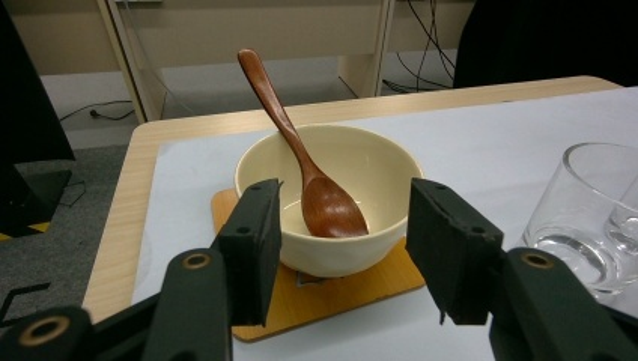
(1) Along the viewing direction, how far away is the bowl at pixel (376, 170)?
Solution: 252 mm, roughly.
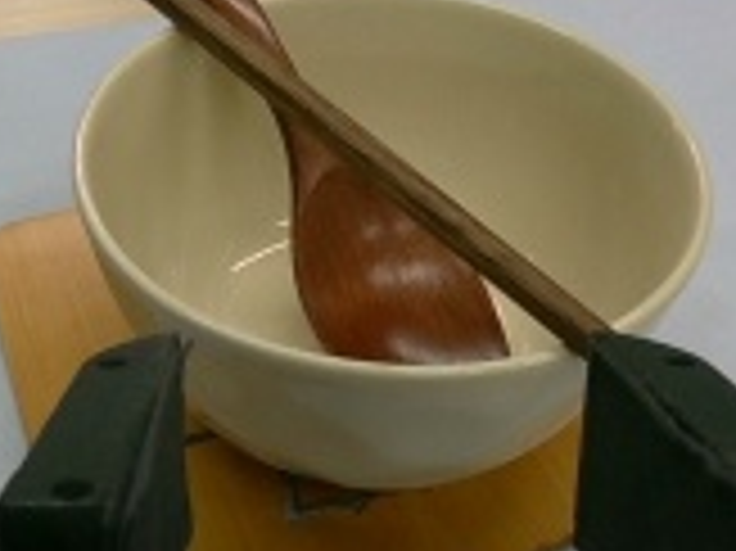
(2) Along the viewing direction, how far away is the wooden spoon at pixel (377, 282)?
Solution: 204 mm, roughly.
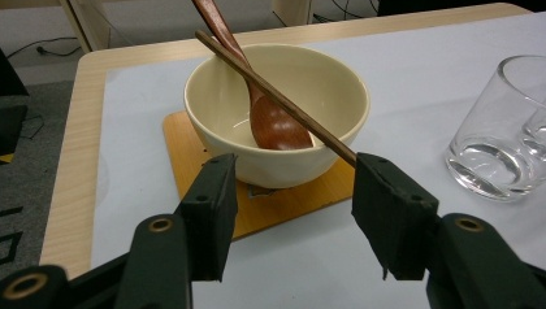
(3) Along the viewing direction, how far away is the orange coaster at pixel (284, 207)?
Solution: 202 mm, roughly.
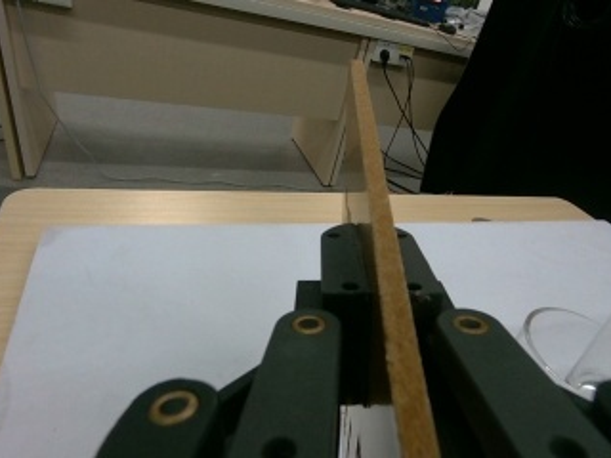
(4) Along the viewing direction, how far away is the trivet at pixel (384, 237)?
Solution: 80 mm, roughly.
